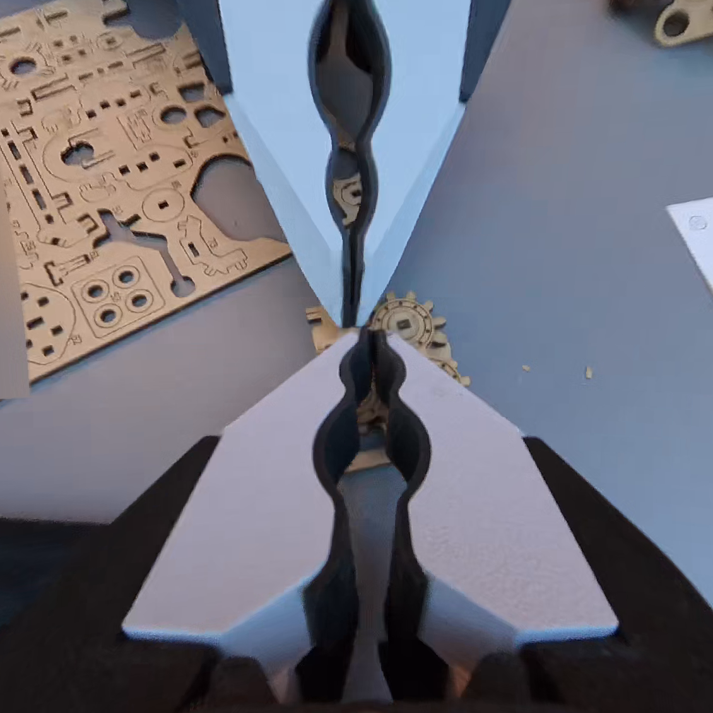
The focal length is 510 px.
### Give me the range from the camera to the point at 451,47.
0.129 m.

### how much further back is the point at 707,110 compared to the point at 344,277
0.077 m.

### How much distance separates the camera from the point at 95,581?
0.070 m.

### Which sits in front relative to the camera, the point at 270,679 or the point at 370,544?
The point at 270,679.

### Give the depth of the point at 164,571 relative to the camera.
0.071 m.

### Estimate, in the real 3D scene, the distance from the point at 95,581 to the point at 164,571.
0.009 m.

